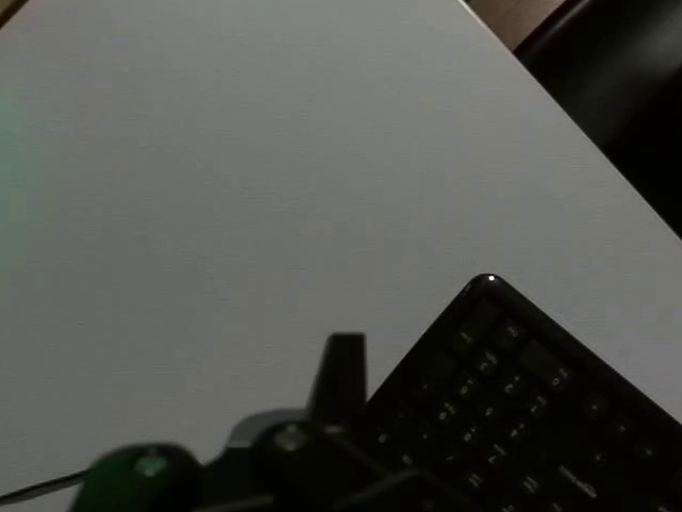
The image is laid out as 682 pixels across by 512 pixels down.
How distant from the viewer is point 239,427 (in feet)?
1.691

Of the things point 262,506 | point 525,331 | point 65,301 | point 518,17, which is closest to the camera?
point 262,506

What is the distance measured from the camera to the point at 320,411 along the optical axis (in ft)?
0.417

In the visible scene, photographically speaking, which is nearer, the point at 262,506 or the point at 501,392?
the point at 262,506

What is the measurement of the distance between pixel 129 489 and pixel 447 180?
0.397 m

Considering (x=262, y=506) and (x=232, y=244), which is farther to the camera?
(x=232, y=244)

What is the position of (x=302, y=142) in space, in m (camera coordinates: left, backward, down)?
(0.023, -0.509, -0.073)

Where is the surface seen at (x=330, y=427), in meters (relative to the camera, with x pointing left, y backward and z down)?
(0.002, -0.125, 0.028)

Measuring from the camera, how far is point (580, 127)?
502mm

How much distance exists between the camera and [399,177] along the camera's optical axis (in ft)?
1.612

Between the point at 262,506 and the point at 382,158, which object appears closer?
the point at 262,506

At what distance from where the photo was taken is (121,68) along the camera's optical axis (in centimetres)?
54.4

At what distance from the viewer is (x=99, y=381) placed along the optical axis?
21.33 inches

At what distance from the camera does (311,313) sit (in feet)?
1.655

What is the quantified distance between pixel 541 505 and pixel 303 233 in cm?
22.2

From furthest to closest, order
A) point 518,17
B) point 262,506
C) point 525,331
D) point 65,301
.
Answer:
point 518,17 → point 65,301 → point 525,331 → point 262,506

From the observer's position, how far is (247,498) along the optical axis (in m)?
0.113

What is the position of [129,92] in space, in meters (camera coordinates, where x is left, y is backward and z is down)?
(0.139, -0.542, -0.108)

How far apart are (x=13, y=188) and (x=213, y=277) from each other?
0.514 feet

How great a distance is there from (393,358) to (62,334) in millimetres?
228

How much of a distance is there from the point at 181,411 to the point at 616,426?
0.915 ft

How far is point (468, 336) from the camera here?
0.458 metres

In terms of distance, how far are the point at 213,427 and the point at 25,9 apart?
1.023 ft
